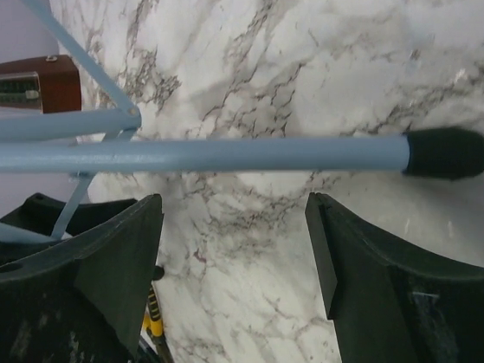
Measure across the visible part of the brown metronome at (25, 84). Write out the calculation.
Actual size ≈ 8.7 cm
Edges: (25, 59), (25, 107)
Apparent size = 107 - 59 = 48 px
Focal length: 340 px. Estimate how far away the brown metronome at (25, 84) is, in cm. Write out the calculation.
Distance = focal length * actual size / apparent size = 340 * 8.7 / 48 = 61.6 cm
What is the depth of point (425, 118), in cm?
13.9
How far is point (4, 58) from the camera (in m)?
0.723
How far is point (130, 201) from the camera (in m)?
0.358
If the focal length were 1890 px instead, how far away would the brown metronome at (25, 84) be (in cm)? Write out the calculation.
Distance = focal length * actual size / apparent size = 1890 * 8.7 / 48 = 342.6 cm
